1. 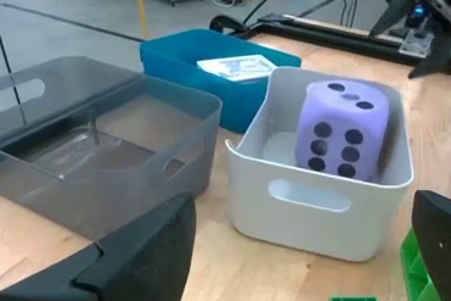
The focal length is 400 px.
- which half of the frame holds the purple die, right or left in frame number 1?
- right
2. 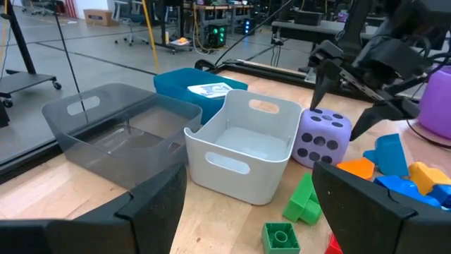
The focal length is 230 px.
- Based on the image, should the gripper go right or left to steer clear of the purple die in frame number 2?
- left
